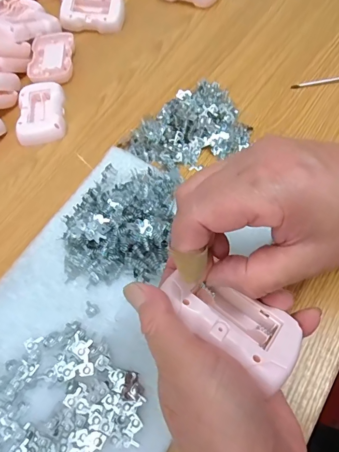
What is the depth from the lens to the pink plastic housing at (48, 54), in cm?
46.3
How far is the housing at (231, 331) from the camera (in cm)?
21.2
